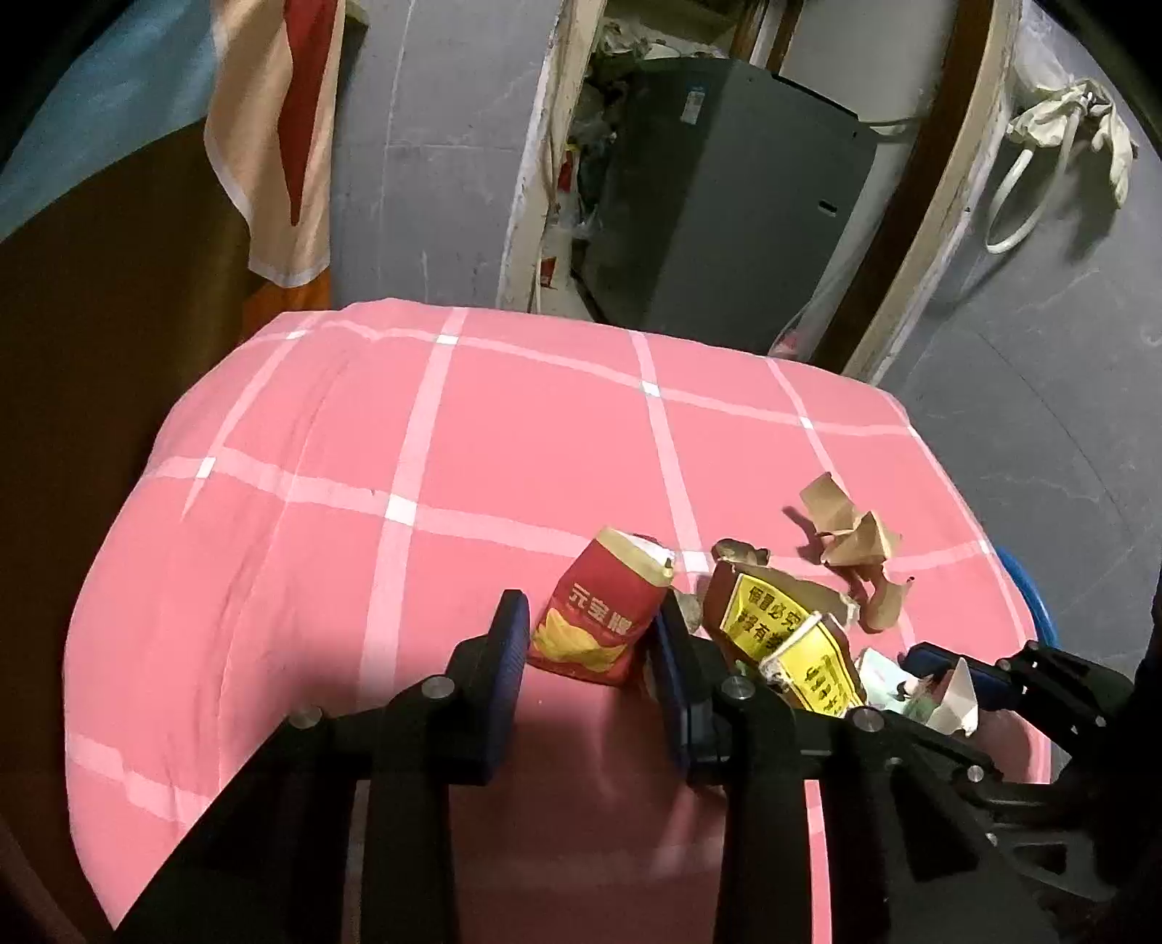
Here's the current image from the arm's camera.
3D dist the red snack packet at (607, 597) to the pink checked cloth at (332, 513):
8.7 centimetres
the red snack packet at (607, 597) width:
2.5 centimetres
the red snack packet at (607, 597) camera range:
10.6 centimetres
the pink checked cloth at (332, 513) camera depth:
12.2 centimetres
